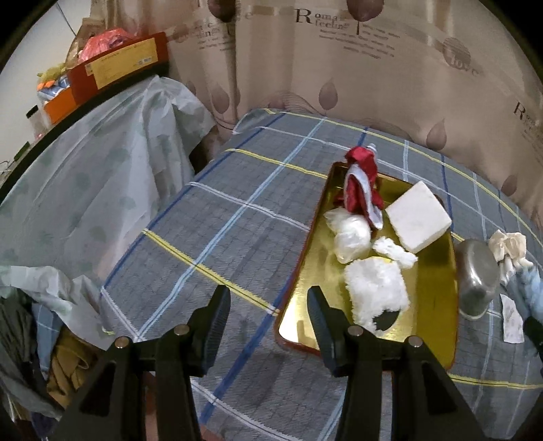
### Which of the point at (150, 315) or the point at (400, 108) is the shorter distance from the camera?
The point at (150, 315), it seems.

### Which of the point at (297, 225) or the point at (161, 287) is the shorter distance from the camera?
The point at (161, 287), it seems.

### Which of the point at (301, 280) or the point at (146, 362) is the shorter distance from the camera?
The point at (146, 362), it seems.

### What is the distance between the camera and the point at (242, 279), in cm?
21.8 centimeters from the camera.

### Based on this photo, what's the distance between the point at (400, 108) and the point at (146, 362), in cm?
Just about 55.7 centimeters.

